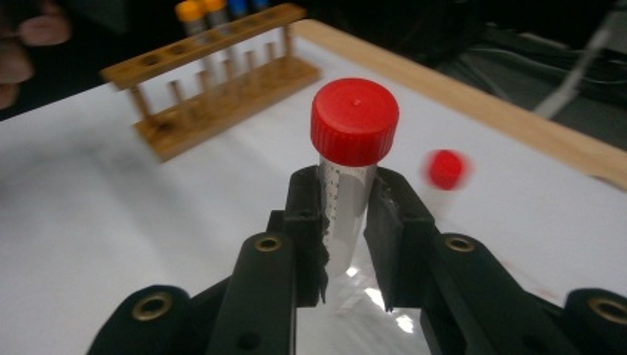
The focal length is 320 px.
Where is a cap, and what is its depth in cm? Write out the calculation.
Pixel: (447, 167)
Edge pixels: (434, 185), (457, 152)
Apparent size = sqrt((457 - 434)**2 + (185 - 152)**2) = 40 px
Actual size ~ 2.2 cm
Distance from the camera = focal length * actual size / apparent size = 320 * 2.2 / 40 = 17.6 cm
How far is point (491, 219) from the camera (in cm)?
29.0
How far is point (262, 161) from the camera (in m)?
0.344
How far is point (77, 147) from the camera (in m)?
0.364
